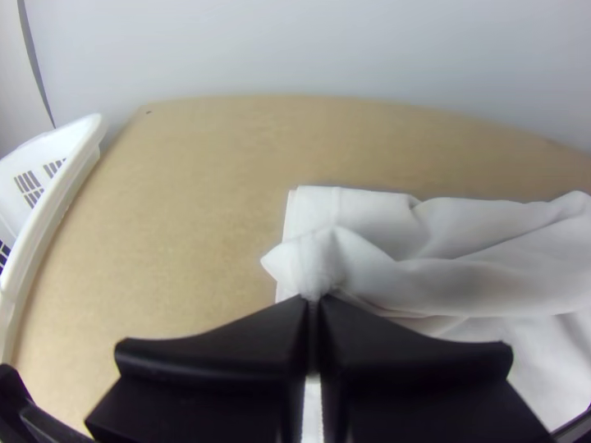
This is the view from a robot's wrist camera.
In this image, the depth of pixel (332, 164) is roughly 0.222 metres.
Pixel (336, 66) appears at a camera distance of 0.373 metres.
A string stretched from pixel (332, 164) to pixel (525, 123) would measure 0.470 metres.
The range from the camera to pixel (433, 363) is 0.036 metres.
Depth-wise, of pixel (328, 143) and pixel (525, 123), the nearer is pixel (328, 143).
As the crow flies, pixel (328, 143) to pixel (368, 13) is 0.240 metres.
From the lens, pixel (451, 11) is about 0.277 metres away.
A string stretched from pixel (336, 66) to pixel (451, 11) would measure 0.200 metres.
